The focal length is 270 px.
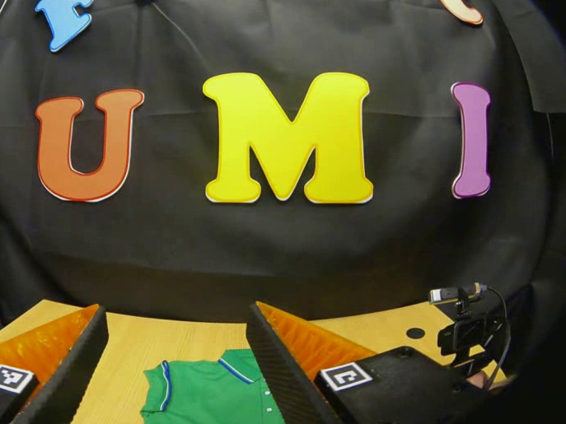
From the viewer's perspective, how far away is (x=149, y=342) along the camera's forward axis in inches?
15.64

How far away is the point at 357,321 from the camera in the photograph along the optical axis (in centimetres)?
50.8

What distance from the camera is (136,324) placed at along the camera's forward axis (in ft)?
1.430

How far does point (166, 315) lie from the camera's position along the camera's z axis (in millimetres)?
511

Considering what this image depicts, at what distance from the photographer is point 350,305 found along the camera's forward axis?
0.604 m

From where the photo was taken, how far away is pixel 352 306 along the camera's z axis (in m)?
0.607
